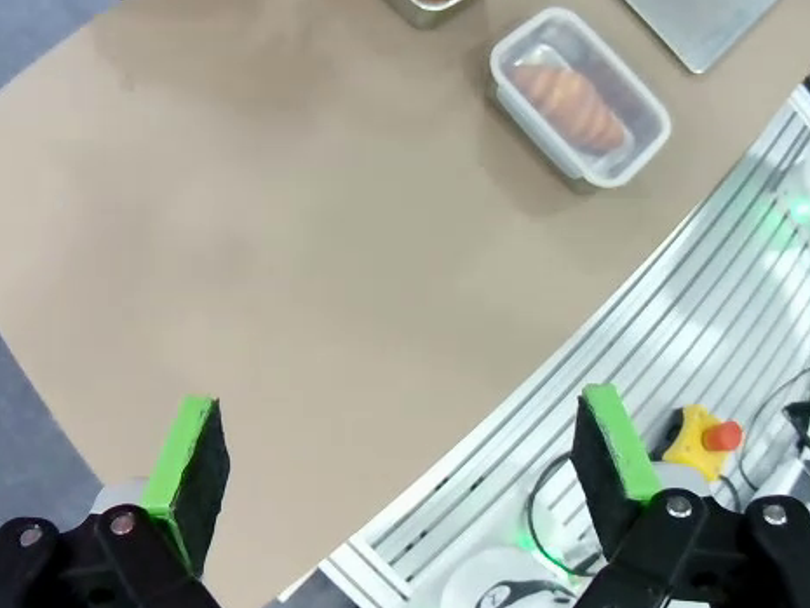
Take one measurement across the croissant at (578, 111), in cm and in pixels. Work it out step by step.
Actual span ≈ 12.7 cm
Edges: (535, 65), (613, 149)
Span in the image = sqrt((613 - 535)^2 + (149 - 65)^2) = 115 px
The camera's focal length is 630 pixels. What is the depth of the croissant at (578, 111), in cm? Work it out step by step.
Depth = focal length * actual span / span in the image = 630 * 12.7 / 115 = 69.6 cm
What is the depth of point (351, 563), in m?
0.66
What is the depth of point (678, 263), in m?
0.81
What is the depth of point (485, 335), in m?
0.61
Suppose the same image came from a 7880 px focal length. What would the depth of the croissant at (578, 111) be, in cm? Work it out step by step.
Depth = focal length * actual span / span in the image = 7880 * 12.7 / 115 = 870.2 cm
